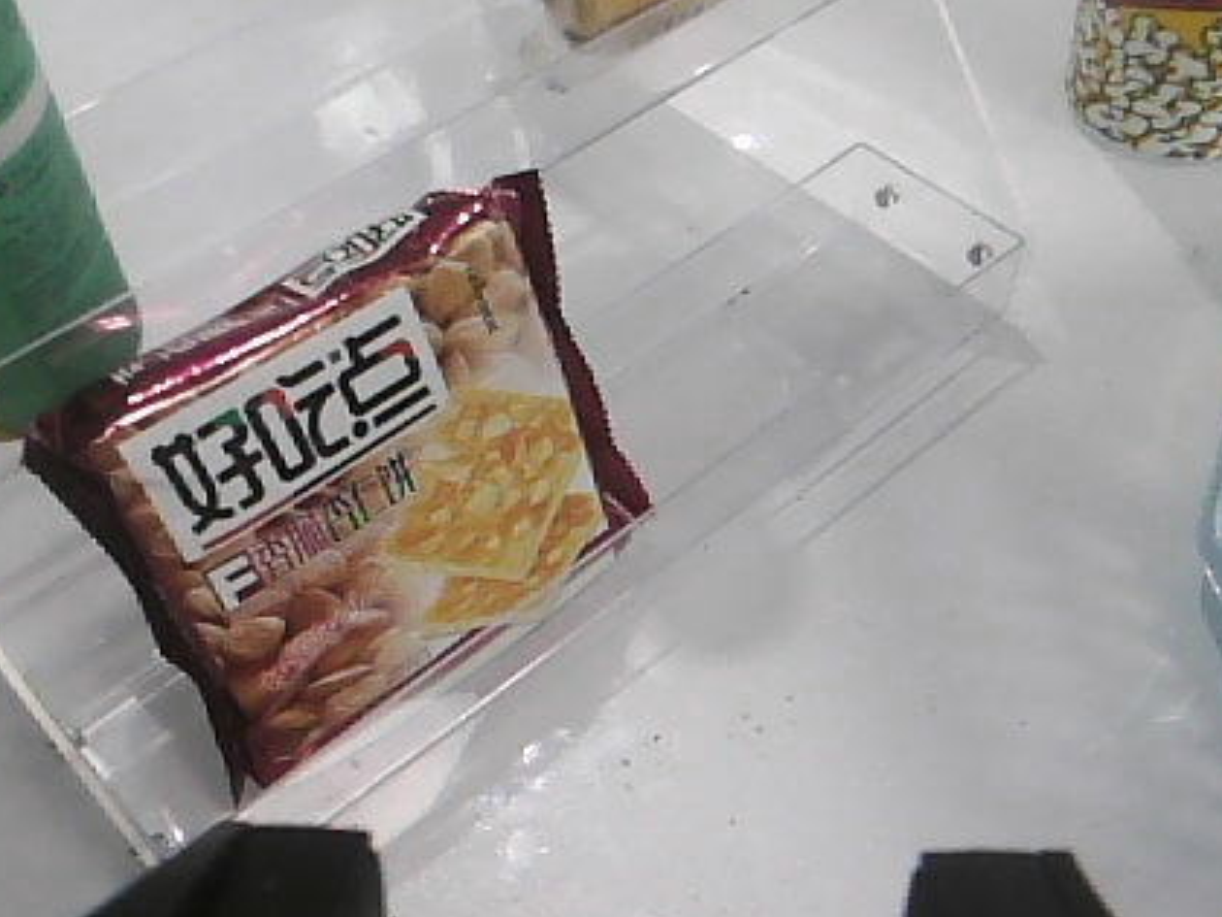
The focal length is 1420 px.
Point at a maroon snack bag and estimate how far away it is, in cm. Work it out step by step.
Pixel: (362, 473)
Edge pixels: (143, 607), (571, 341)
Span in pixels = sqrt((571 - 143)^2 + (607 - 341)^2) = 504 px
True span ≈ 13.5 cm
Depth = focal length * true span / span in pixels = 1420 * 13.5 / 504 = 38.0 cm
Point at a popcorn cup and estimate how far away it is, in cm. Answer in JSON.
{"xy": [1159, 36], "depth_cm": 52.8}
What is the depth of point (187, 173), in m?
0.579
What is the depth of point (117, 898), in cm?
9.9
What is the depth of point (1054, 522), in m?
0.463
